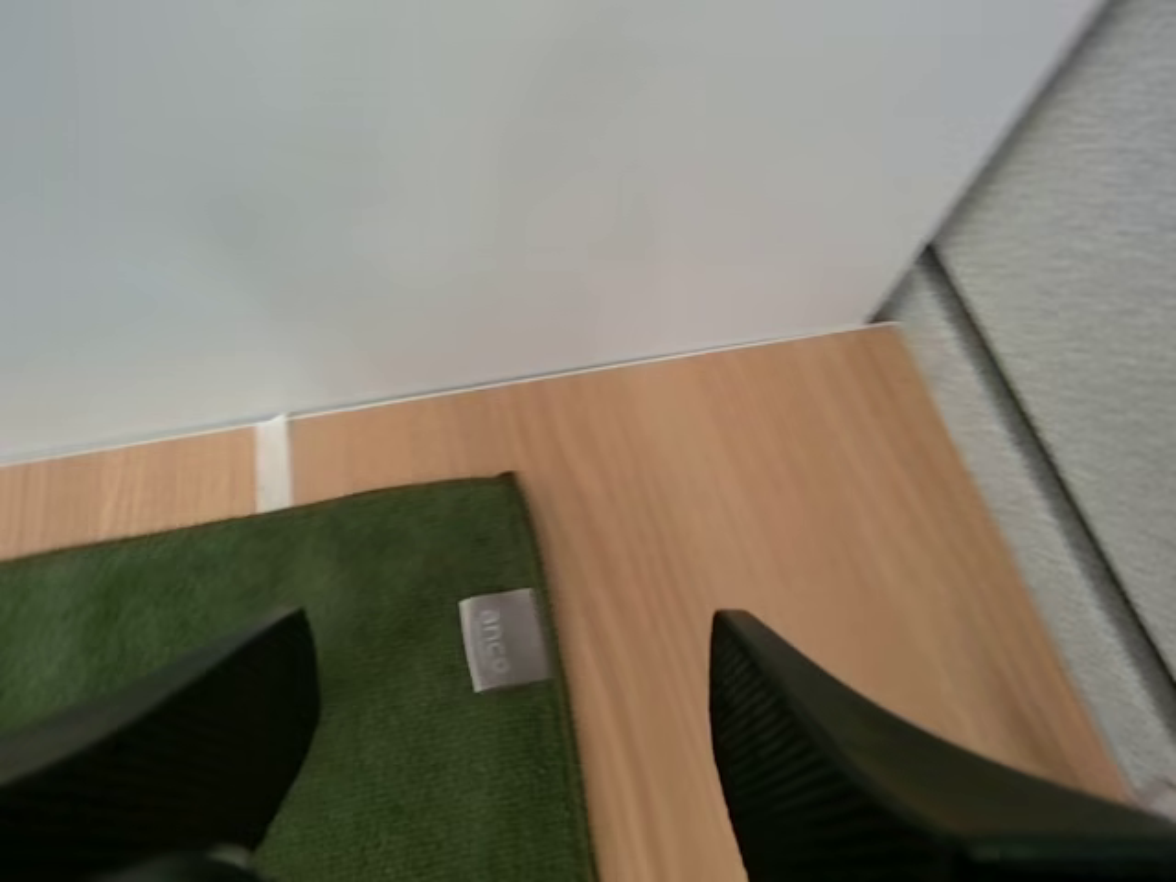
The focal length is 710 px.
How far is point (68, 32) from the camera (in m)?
0.132
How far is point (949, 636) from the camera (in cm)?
25.9
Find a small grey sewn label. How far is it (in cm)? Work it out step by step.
Location: (504, 642)
Edges: (495, 594), (512, 685)
Apparent span = √((512 - 495)² + (685 - 594)²) = 93 px
Real span ≈ 3.1 cm
Depth = focal length · real span / apparent span = 710 · 3.1 / 93 = 23.7 cm
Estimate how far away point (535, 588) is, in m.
0.250
